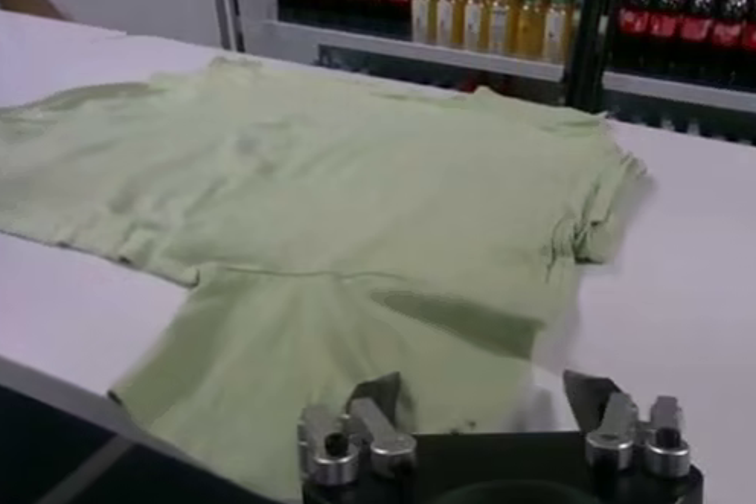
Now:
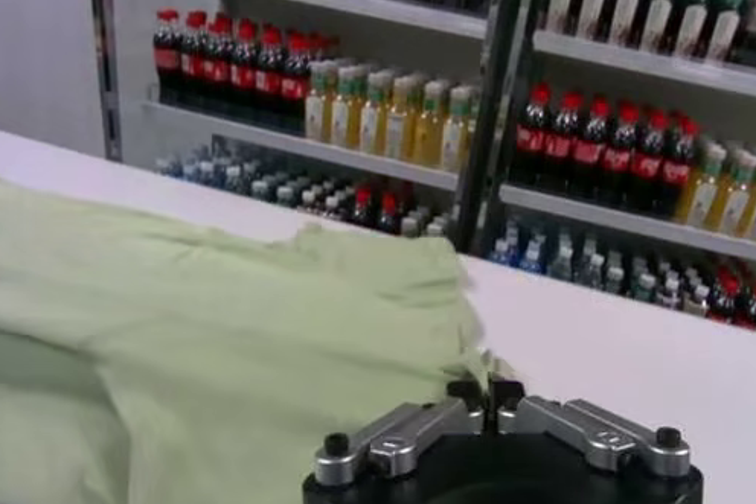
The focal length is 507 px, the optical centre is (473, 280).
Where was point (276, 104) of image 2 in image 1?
[384, 10]
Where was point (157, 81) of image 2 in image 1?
[275, 0]
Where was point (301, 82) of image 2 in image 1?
out of view
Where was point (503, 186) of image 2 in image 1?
[606, 73]
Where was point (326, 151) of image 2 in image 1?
[432, 52]
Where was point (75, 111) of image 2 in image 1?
[192, 42]
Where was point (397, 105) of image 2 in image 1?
out of view
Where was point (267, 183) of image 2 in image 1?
hidden
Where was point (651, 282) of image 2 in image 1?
out of view
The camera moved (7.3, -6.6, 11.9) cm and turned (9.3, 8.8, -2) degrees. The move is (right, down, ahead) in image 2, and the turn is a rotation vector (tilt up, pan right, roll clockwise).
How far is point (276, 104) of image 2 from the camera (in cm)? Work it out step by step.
Same point in image 1: (384, 10)
Lens distortion: small
Without the rotation = (384, 10) rotated by (-9.3, -8.8, 2) degrees = (318, 96)
Shift in x = 318 − 276 = 42 px
Pixels from centre = 318 − 473 = -155 px
Depth = (focal length × move right − pixels from centre × move ahead) ÷ shift = (507 × 7.3 − (-155) × 11.9) ÷ 42 = (3701.1 − (-1844.5)) ÷ 42 = 5545.6 ÷ 42 = 132.0 cm
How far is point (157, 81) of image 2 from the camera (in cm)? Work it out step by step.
Same point in image 1: (275, 0)
Lens distortion: small
Without the rotation = (275, 0) rotated by (-9.3, -8.8, 2) degrees = (207, 76)
Shift in x = 207 − 157 = 50 px
Pixels from centre = 207 − 473 = -266 px
Depth = (focal length × move right − pixels from centre × move ahead) ÷ shift = (507 × 7.3 − (-266) × 11.9) ÷ 50 = (3701.1 − (-3165.4)) ÷ 50 = 6866.5 ÷ 50 = 137.3 cm
